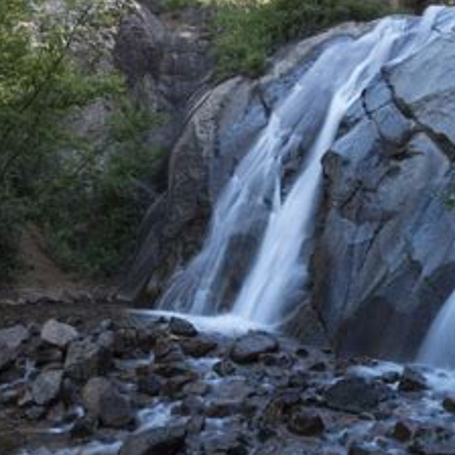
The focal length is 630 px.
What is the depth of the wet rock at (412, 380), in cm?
656.8
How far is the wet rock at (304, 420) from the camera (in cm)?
560.5
